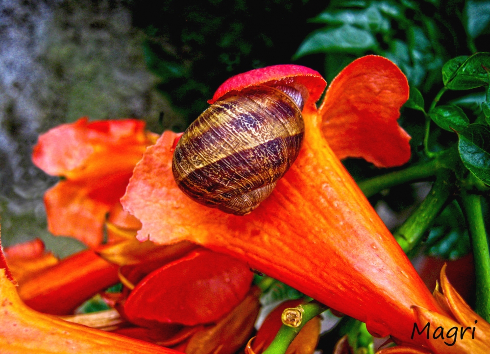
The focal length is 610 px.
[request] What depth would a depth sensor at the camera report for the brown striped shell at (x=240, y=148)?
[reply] 120 millimeters.
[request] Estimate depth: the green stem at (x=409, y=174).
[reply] 153 millimeters.
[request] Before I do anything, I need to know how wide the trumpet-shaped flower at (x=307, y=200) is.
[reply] 50 millimeters.
